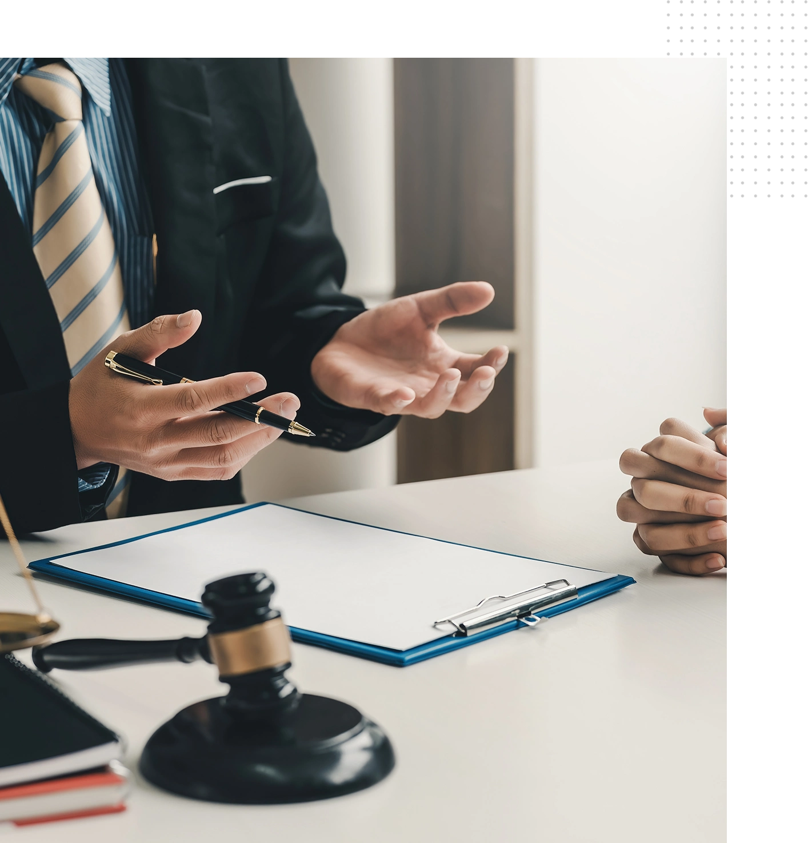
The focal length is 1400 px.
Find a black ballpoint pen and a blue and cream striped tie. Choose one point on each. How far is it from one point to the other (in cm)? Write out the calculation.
Black ballpoint pen: at (170, 377), depth ≈ 92.3 cm
Blue and cream striped tie: at (75, 229), depth ≈ 120.6 cm
Difference across the image ≈ 18.8 cm
Depth difference = 120.6 - 92.3 = 28.3 cm
Total distance = √(difference across the image² + depth difference²) = √(18.8² + 28.3²) = 34.0 cm
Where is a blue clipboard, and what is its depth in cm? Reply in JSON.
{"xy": [306, 634], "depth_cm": 77.2}
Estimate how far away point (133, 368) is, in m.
0.929
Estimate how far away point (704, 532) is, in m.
0.886
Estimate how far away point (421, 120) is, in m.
1.647
